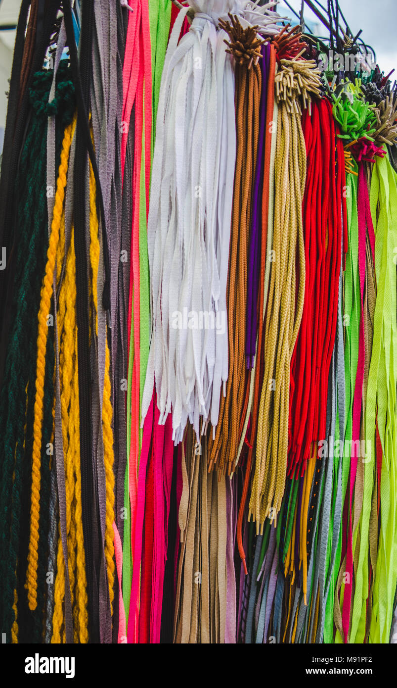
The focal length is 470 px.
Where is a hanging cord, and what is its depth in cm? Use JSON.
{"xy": [40, 362], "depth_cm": 59.1}
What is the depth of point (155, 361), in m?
0.641
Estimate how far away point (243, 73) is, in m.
0.666
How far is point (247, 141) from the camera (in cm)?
66.5
